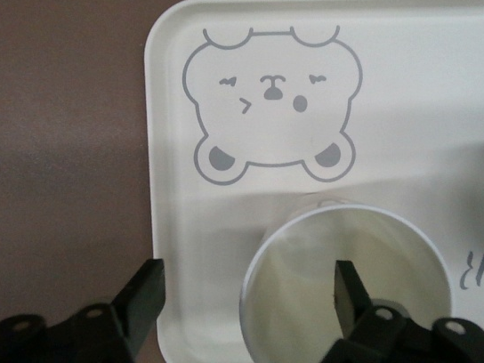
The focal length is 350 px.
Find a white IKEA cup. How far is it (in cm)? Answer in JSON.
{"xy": [288, 318], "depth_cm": 16.5}
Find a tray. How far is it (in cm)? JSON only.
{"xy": [405, 104], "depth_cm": 20.1}
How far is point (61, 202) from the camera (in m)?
0.206
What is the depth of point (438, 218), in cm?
20.4
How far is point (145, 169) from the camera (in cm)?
20.5
